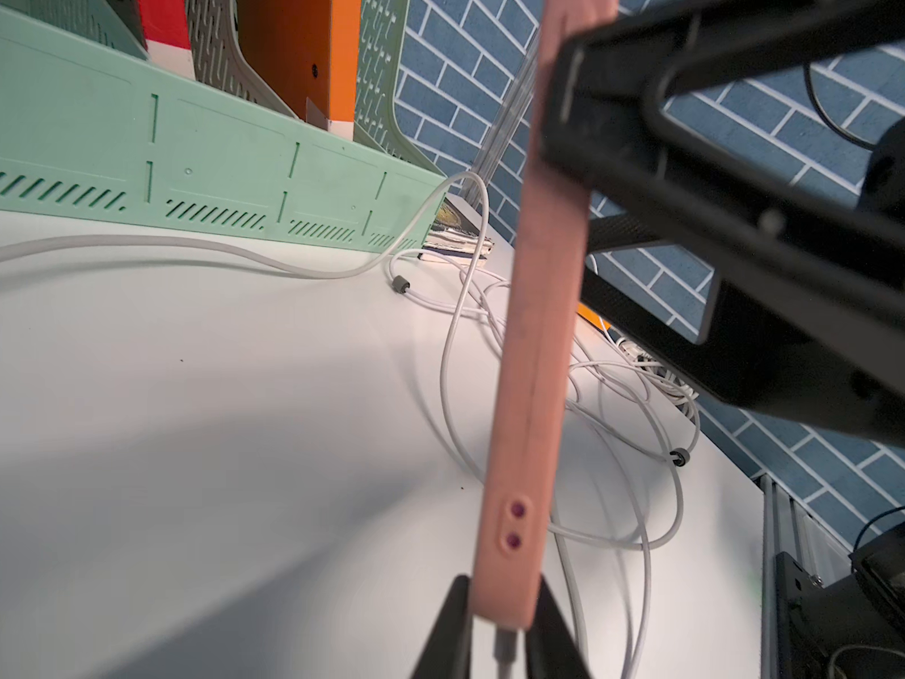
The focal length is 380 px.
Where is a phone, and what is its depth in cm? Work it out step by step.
Pixel: (547, 328)
Endpoints: (508, 306), (576, 315)
Apparent span = √((576 - 508)² + (315 - 306)²) = 69 px
Real span ≈ 1.2 cm
Distance from the camera = focal length × real span / apparent span = 380 × 1.2 / 69 = 6.6 cm
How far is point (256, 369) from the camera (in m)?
0.201
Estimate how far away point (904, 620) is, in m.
0.265
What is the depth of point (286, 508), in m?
0.163
